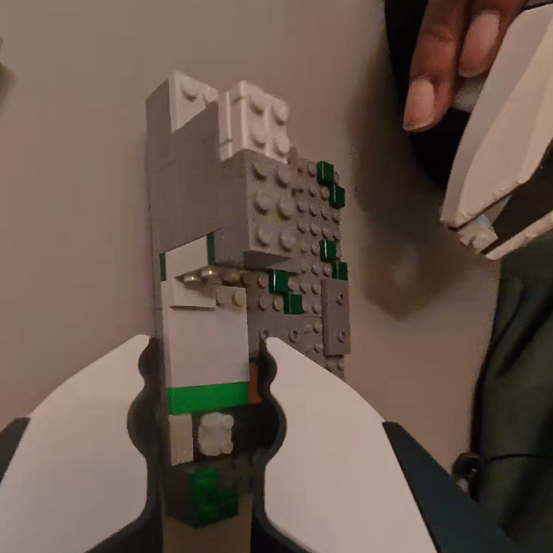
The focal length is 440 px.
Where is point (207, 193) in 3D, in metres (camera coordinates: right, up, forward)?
(-0.019, 0.020, 0.121)

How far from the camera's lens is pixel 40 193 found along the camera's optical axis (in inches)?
5.03

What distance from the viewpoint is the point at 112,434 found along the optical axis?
0.08 meters

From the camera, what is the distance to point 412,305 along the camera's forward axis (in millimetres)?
246

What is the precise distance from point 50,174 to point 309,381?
9.7cm

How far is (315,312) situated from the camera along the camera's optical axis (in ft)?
0.58

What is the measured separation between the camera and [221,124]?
0.12 metres

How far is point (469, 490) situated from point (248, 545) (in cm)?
16.1

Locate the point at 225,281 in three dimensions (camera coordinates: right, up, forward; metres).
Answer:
(-0.017, -0.003, 0.138)

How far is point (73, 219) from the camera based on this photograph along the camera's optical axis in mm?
133

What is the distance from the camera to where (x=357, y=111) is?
23.5 cm

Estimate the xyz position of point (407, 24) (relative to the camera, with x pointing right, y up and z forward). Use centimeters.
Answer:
(5.8, 11.4, 25.2)

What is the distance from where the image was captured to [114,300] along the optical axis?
0.14 m

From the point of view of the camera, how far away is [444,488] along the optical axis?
0.08 metres

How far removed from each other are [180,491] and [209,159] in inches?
3.60
